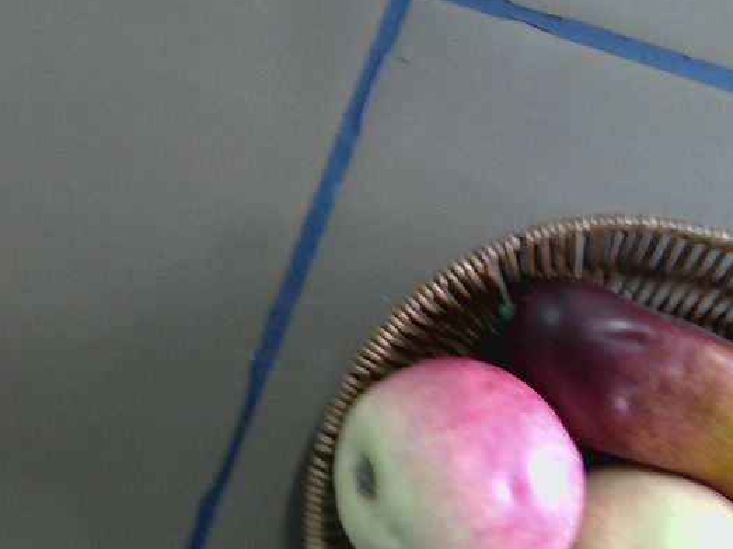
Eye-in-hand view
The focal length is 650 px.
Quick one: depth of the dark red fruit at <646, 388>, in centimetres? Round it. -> 22cm
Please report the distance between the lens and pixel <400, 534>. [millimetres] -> 200mm
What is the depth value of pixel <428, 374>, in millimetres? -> 225mm
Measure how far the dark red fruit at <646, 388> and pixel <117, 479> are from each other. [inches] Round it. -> 9in
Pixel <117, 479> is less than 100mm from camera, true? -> No
